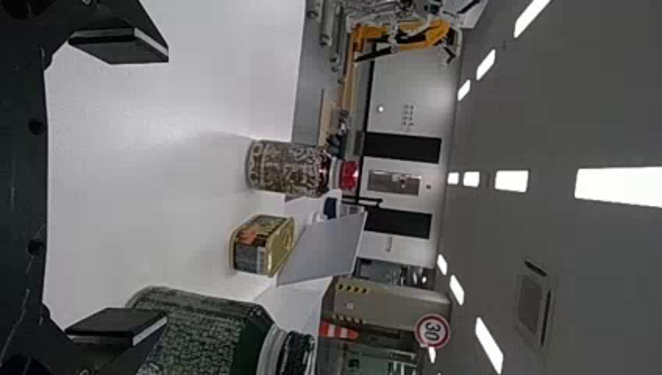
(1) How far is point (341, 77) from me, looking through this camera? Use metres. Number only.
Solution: 5.654
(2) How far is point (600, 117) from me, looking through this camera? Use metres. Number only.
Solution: 2.983
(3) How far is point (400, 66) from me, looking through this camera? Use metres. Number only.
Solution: 10.382
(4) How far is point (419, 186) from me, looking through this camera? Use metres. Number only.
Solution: 10.587
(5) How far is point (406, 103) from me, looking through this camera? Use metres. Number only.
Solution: 10.388
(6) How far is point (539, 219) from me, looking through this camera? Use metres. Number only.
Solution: 3.939
